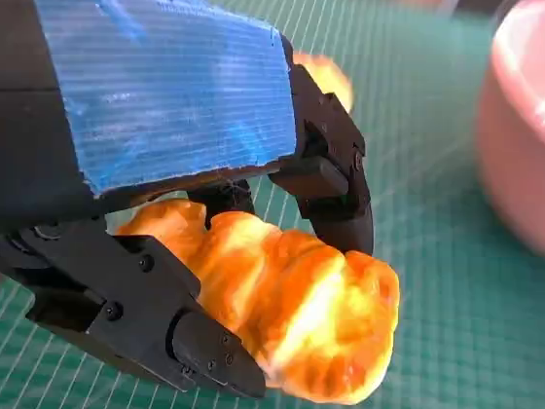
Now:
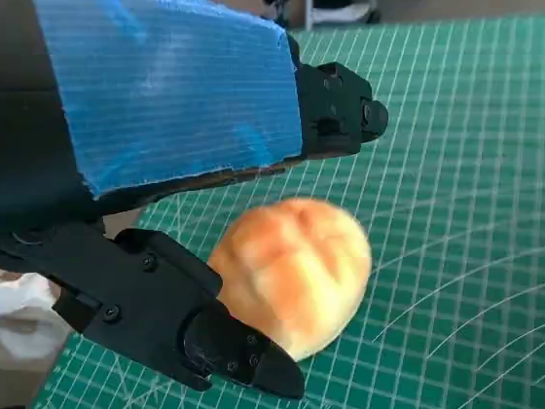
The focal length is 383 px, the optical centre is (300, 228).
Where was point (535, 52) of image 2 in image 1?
[420, 27]
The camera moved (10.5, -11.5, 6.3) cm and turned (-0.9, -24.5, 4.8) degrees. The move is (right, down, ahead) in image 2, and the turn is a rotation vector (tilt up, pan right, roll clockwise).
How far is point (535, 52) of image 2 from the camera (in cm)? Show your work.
In image 1: (420, 27)
Lens distortion: small
Without the rotation = (420, 27) rotated by (0.9, 24.5, -4.8) degrees = (620, -56)
Disparity in y = -56 − 52 = -108 px
Pixels from centre = -56 − 228 = -284 px
Depth = (focal length × move down − pixels from centre × move ahead) ÷ disparity = (383 × (-11.5) − (-284) × 6.3) ÷ (-108) = (-4404.5 − (-1789.2)) ÷ (-108) = -2615.3 ÷ (-108) = 24.2 cm
